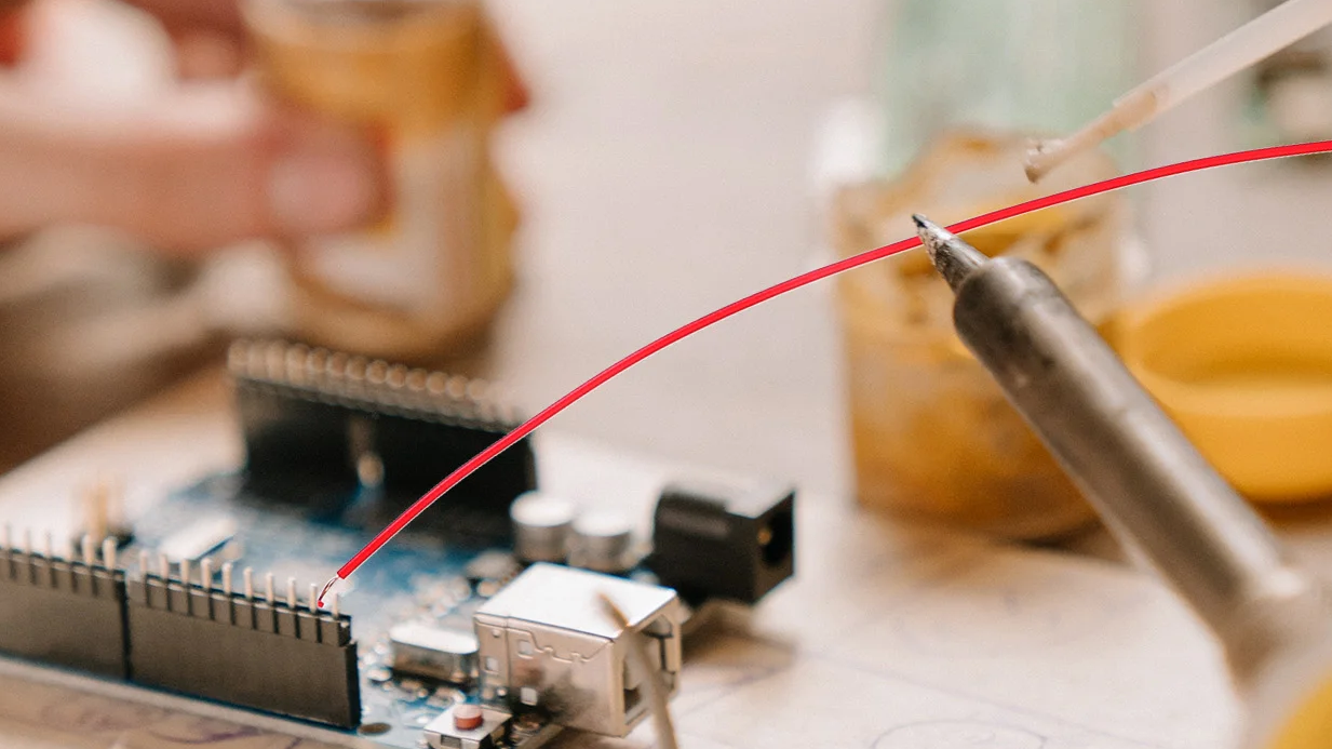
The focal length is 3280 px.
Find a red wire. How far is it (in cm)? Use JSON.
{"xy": [910, 243], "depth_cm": 30.4}
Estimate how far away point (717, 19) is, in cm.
48.3
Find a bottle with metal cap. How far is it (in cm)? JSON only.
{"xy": [394, 82], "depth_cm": 36.8}
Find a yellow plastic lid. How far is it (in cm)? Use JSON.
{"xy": [1293, 376], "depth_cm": 36.5}
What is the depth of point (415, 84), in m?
0.369
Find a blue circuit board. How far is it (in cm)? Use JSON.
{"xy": [365, 598], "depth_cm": 31.7}
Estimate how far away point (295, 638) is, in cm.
29.9
